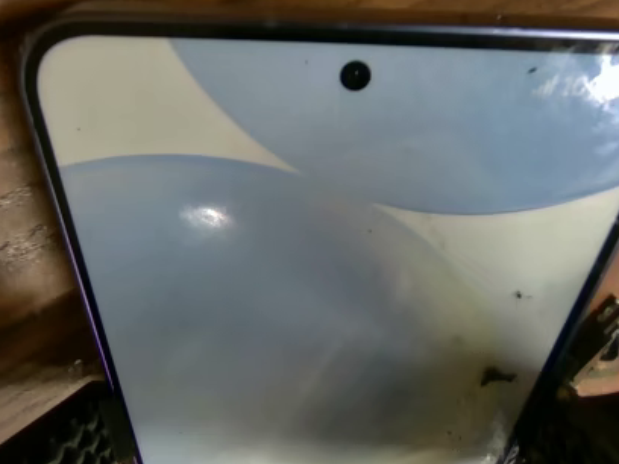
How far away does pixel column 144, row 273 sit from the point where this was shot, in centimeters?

7.1 cm

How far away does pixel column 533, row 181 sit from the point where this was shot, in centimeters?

6.2 cm

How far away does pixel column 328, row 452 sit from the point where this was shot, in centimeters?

9.3 cm

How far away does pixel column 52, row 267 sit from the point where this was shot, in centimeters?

8.2 cm

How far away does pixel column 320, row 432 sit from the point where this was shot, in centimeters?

9.0 cm

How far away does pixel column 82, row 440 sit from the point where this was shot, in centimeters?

8.1 cm

